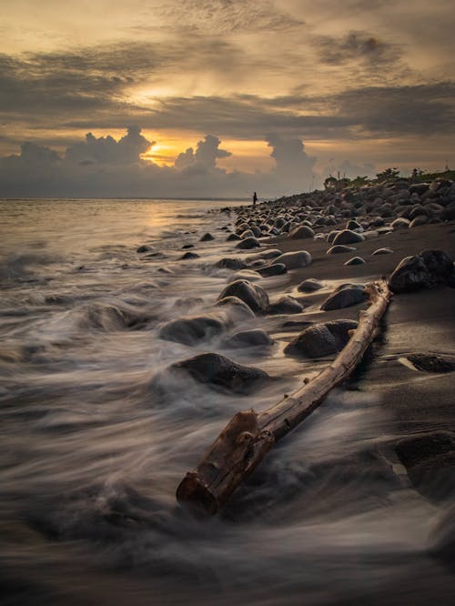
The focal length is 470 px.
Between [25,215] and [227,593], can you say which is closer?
[227,593]

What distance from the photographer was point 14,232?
21.3 m

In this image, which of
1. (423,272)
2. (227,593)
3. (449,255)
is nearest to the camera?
(227,593)

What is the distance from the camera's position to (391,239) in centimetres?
954

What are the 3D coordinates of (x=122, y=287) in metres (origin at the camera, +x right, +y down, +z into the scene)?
(-1.99, -0.28, 8.96)

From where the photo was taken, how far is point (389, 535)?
5.65ft

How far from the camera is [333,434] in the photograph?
252cm

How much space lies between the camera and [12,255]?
13883 mm

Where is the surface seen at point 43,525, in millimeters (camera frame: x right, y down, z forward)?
(-792, 957, 2035)

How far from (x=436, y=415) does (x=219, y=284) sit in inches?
245

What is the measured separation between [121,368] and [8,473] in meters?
1.85

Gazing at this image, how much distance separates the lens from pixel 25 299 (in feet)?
25.9

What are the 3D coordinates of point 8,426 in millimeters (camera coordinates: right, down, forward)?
(-1482, 835, 3205)

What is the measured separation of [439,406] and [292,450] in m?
0.87

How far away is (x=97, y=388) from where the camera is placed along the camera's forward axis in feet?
12.7

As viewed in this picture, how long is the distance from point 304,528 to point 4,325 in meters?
5.45

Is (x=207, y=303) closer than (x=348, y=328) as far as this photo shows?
No

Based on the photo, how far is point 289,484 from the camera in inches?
85.0

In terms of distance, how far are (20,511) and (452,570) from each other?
1.80 metres

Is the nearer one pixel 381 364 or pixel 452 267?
pixel 381 364

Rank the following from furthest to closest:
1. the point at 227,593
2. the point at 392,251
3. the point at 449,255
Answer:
the point at 392,251
the point at 449,255
the point at 227,593

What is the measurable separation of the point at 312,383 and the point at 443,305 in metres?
2.43

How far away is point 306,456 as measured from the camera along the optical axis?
7.72 feet
